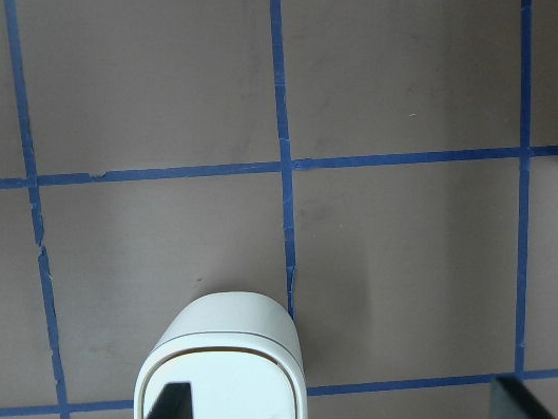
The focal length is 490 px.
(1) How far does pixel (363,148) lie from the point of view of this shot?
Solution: around 18.5 in
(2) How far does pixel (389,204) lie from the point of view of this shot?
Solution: around 18.9 in
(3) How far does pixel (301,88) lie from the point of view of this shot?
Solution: around 18.2 in
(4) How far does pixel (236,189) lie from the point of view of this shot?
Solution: around 18.8 in
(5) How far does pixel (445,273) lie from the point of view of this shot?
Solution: around 19.3 in
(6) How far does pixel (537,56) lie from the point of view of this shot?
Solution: around 17.9 in
